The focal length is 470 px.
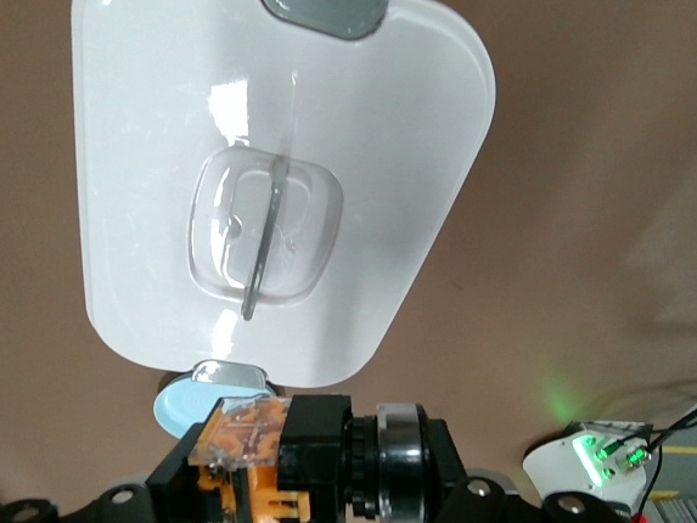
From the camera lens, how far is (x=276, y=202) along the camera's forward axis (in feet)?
0.99

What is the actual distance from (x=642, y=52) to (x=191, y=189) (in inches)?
15.88

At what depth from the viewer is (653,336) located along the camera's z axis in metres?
0.66

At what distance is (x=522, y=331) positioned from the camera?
0.64 metres

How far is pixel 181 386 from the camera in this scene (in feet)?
2.08

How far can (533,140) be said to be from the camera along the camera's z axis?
0.46m

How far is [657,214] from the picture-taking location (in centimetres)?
52.7

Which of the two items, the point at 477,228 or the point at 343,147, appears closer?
the point at 343,147

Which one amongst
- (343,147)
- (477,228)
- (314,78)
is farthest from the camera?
(477,228)

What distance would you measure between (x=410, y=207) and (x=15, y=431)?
73.7 cm

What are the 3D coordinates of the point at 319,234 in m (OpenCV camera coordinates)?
(-0.020, -0.019, 0.324)

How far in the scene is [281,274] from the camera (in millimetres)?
345

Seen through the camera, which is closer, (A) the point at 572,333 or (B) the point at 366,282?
(B) the point at 366,282

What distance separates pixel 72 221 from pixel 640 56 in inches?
22.29

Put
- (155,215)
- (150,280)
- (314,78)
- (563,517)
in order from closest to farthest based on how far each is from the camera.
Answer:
(563,517)
(314,78)
(155,215)
(150,280)

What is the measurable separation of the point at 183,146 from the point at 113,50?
0.06 m

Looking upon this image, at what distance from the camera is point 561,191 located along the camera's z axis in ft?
1.65

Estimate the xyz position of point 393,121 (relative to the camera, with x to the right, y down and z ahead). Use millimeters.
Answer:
(26, -82, 276)

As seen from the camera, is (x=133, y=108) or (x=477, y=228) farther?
(x=477, y=228)

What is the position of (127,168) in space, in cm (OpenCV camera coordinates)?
(-13.3, -5.6, 28.3)

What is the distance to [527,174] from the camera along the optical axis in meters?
0.49

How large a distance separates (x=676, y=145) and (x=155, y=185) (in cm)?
49.2

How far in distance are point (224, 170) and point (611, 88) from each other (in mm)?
367
